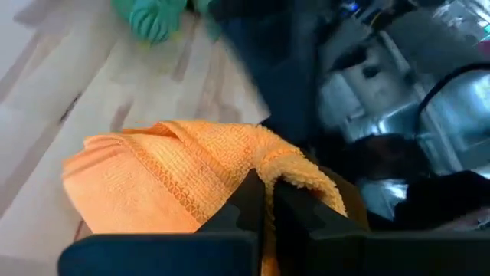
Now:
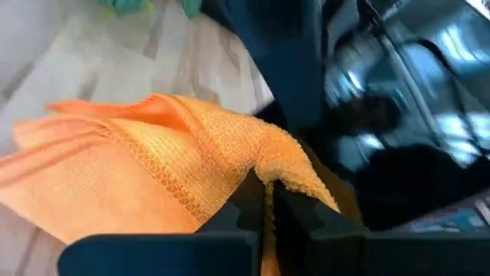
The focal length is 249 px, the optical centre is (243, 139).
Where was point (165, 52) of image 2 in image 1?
[192, 75]
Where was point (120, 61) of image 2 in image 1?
[151, 87]
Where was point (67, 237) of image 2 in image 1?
hidden
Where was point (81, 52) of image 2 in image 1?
[119, 81]
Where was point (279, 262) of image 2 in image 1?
on the gripper
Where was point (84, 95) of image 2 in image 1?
[120, 118]
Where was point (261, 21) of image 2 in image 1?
moved
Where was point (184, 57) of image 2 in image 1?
[209, 78]
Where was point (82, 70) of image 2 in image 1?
[119, 96]
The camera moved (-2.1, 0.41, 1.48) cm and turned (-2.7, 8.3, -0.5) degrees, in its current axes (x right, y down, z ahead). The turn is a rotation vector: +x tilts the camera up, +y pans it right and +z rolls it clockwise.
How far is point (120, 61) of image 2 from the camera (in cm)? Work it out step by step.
Same point in image 1: (151, 87)
Lens distortion: small
With the camera's turn undone = (151, 87) rotated by (2.7, -8.3, 0.5) degrees = (107, 70)
Shift in x = 107 − 120 = -13 px
Pixels from centre = 107 − 243 = -136 px
Depth = (focal length × move right − pixels from centre × move ahead) / shift = (249 × (-2.1) − (-136) × 1.48) / (-13) = (-522.9 − (-201.28)) / (-13) = -321.62 / (-13) = 24.7 cm
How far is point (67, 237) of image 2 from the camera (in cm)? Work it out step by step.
Same point in image 1: hidden, so can't triangulate
Depth ≈ 14.1 cm
